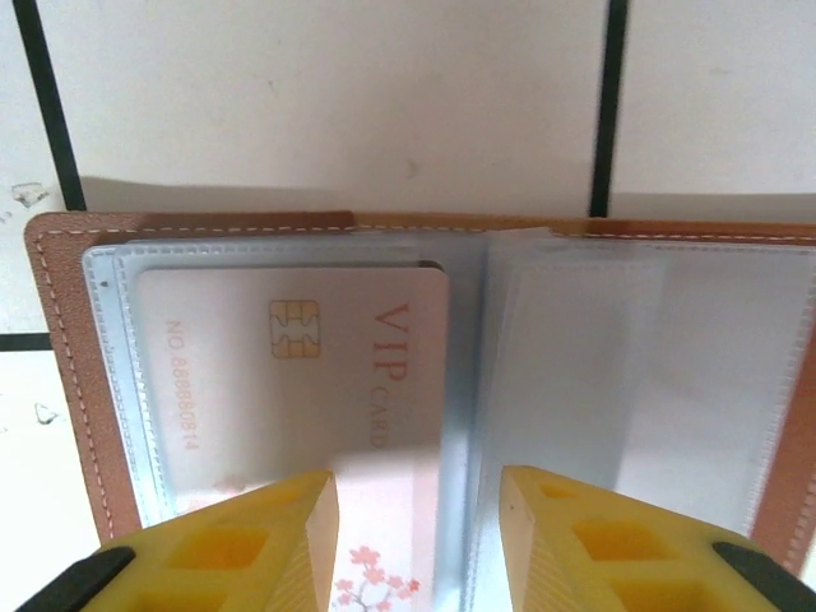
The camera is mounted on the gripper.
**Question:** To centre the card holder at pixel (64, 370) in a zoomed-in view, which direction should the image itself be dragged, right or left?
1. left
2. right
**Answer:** 2

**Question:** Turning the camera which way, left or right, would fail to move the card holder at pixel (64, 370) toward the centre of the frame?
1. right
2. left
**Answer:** 1

